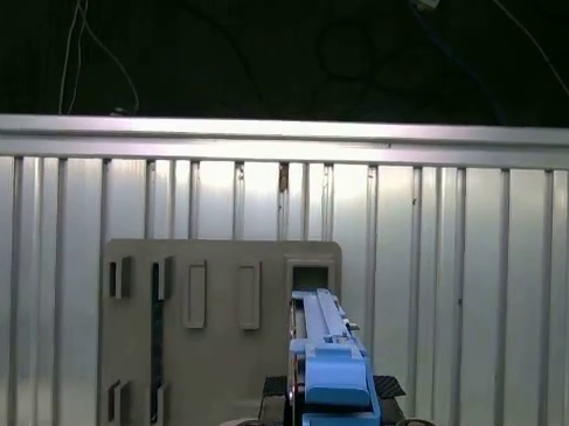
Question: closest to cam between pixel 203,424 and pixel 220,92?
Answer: pixel 203,424

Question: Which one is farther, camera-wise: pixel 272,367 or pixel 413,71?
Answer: pixel 413,71

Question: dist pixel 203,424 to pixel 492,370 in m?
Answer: 0.258

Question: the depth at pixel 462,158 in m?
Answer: 0.407

